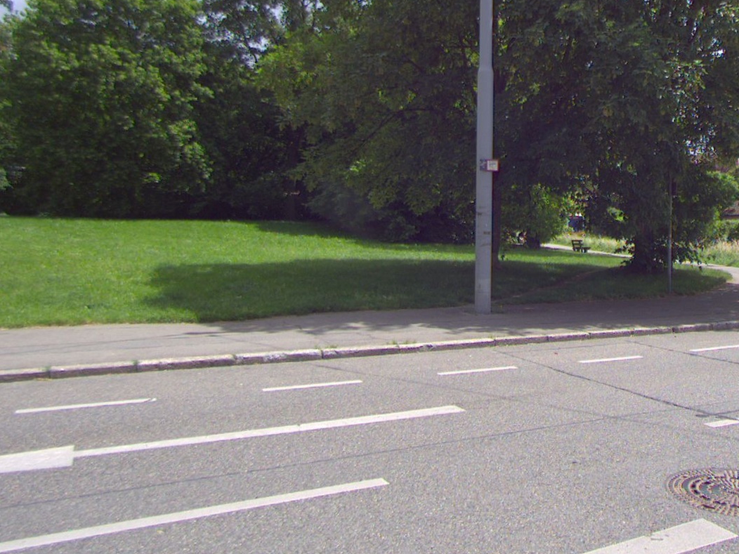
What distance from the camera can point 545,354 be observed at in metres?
8.92

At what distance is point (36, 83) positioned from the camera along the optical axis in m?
36.1

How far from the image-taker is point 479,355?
8663 mm

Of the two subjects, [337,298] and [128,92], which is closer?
[337,298]

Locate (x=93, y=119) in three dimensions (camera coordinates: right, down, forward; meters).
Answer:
(-14.00, -7.92, 38.43)

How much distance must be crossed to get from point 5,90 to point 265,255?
868 inches

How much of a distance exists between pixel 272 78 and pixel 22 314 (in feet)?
32.3

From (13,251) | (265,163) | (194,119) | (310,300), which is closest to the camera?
(310,300)

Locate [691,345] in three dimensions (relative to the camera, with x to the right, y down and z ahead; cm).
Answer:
(455, 95, 926)

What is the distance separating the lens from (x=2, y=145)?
1714 inches

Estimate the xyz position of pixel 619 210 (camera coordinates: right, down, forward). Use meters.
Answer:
(5.95, -1.50, 15.77)

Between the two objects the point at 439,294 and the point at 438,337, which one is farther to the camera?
the point at 439,294

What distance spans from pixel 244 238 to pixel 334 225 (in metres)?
10.2

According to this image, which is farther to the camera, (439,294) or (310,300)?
(439,294)

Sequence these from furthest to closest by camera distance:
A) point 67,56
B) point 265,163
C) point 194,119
point 265,163 → point 194,119 → point 67,56

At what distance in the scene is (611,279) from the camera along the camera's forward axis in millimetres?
16638

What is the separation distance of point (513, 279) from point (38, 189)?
99.1 feet

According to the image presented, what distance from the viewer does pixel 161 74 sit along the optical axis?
36237mm

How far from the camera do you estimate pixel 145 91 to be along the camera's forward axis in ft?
116

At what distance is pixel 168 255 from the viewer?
20.1 metres

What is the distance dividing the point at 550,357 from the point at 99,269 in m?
11.4

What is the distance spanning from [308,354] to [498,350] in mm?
2450

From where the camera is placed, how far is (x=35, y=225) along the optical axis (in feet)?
92.2
